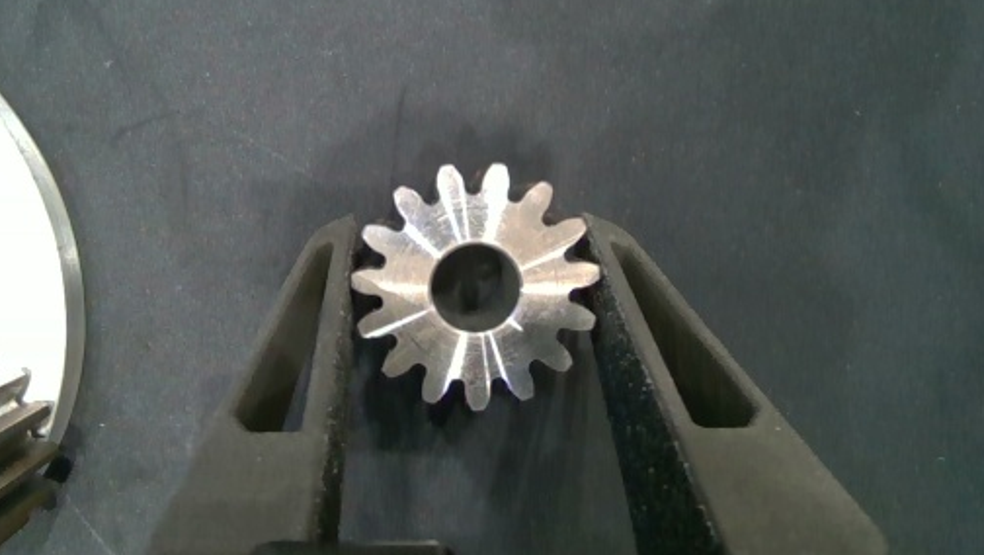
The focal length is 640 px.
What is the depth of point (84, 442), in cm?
13.6
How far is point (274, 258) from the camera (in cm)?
13.1
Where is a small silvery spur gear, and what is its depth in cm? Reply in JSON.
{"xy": [473, 284], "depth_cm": 11.1}
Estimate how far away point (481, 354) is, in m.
0.10
